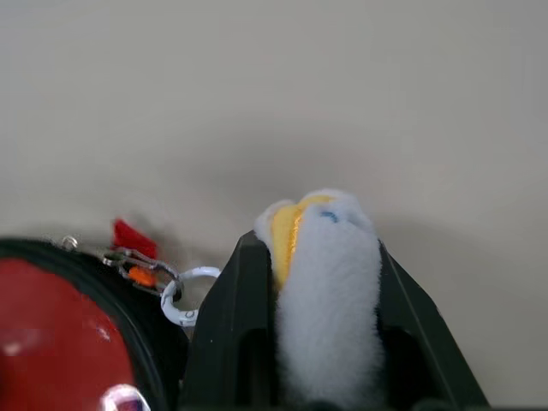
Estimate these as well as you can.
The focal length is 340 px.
How far does the spot at pixel (316, 198) lie from the point of view of this shot?
[A] 14.5 centimetres [B] 8.3 centimetres
Answer:
B
what is distance of the spot at pixel (277, 231) to the camera
[A] 7.6 centimetres [B] 3.6 centimetres
Answer:
A
Calculate the distance from the spot at pixel (144, 246) to the spot at pixel (147, 209). (Unit: cm)
Answer:
1.9 centimetres.
Depth estimate for the spot at pixel (144, 246), please.
[A] 51.3 centimetres [B] 27.0 centimetres [C] 14.3 centimetres [D] 97.3 centimetres
Answer:
C
I'm trying to tell which is farther from the camera, the spot at pixel (147, 209) or the spot at pixel (378, 344).
[A] the spot at pixel (147, 209) [B] the spot at pixel (378, 344)
Answer:
A
